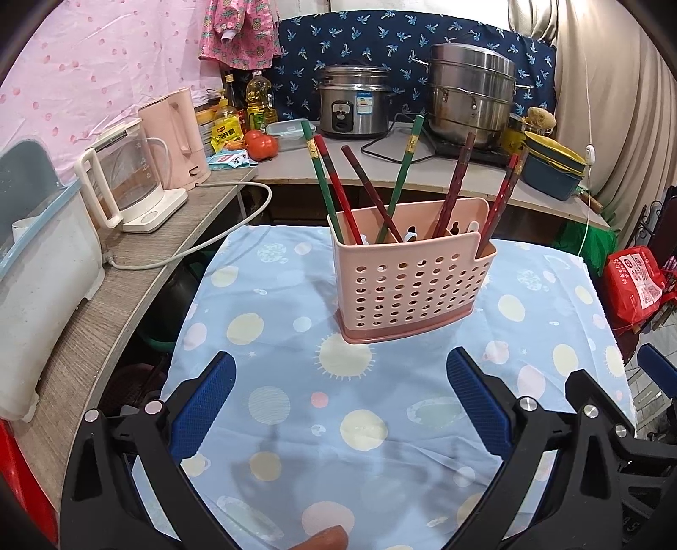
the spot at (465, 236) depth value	21.9 centimeters.
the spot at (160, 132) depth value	40.5 centimeters.
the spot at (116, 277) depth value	32.4 centimeters.
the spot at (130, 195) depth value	37.9 centimeters.
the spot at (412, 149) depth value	22.3 centimeters.
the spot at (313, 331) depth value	32.5 centimeters.
